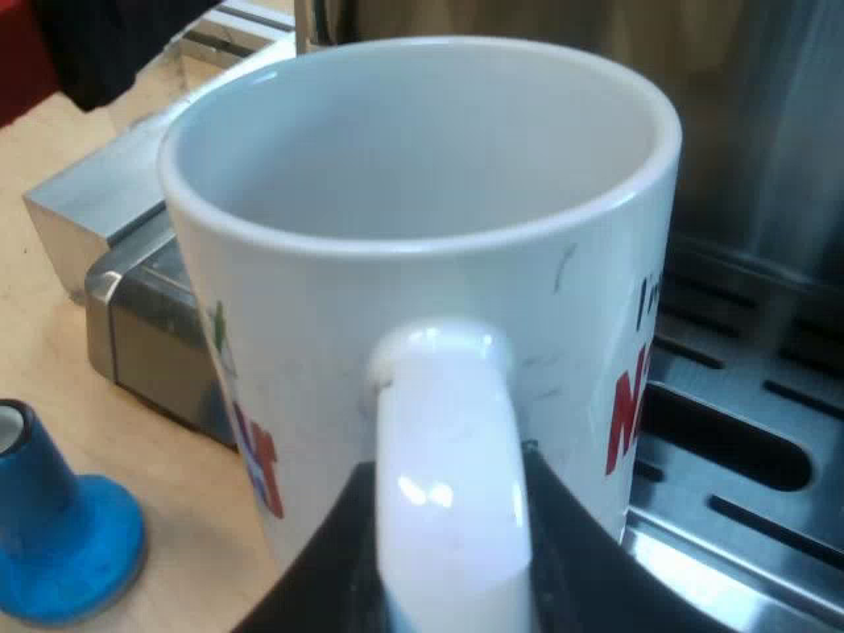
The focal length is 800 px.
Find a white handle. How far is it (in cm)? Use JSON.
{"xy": [447, 488], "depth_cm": 8.7}
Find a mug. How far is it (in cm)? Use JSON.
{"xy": [330, 331], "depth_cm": 10.8}
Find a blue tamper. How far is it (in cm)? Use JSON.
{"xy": [58, 526], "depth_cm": 24.2}
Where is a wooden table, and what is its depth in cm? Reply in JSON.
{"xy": [54, 303], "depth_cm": 35.6}
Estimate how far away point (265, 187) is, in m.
0.157
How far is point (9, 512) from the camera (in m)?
0.226
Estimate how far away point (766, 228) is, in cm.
26.7
